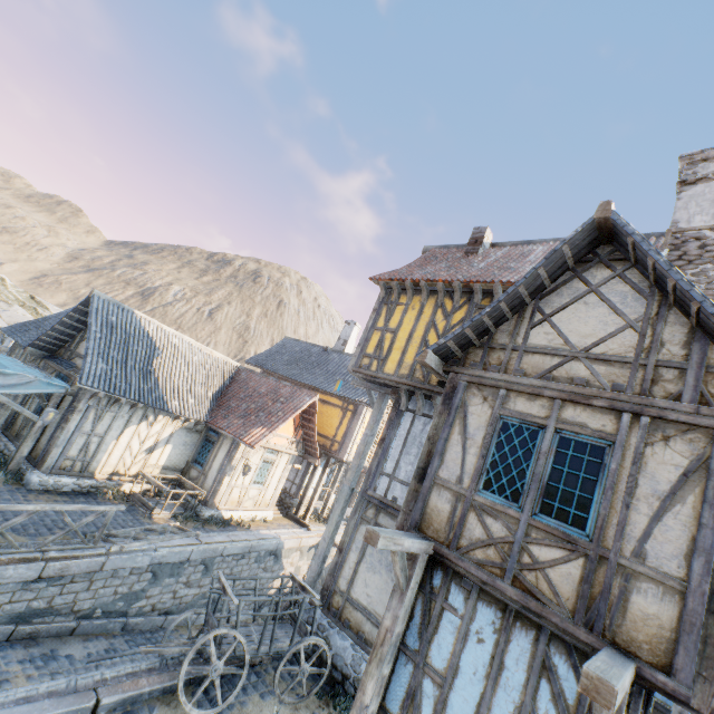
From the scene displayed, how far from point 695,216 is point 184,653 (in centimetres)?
1453

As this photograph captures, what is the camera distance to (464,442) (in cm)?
615

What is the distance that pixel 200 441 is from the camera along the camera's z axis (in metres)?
15.9

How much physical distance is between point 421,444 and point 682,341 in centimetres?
569

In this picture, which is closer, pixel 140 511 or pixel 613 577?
pixel 613 577

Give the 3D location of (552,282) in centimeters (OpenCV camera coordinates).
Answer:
(351, -133, 640)

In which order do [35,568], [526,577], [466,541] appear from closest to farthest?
[526,577]
[466,541]
[35,568]

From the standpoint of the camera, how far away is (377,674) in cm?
516

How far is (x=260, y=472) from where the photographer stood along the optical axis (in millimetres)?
16344

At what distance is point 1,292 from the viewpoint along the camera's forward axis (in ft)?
95.3

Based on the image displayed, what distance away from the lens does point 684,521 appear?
13.5 feet

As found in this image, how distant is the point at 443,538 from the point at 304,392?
11908mm

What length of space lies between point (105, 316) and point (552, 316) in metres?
14.5

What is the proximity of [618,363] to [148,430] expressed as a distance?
15021 millimetres

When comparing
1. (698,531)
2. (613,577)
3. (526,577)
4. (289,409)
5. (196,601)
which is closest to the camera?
(698,531)

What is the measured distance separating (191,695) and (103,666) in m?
4.03

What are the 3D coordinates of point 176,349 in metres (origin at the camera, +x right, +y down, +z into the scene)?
(-7.95, -0.32, 15.76)

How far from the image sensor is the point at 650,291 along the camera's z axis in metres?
5.34

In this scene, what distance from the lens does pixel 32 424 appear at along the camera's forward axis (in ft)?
37.6

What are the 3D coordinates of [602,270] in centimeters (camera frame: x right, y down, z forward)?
(410, -144, 596)

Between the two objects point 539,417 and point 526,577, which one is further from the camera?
point 539,417

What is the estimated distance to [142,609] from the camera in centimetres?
1050

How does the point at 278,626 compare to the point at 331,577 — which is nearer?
the point at 278,626
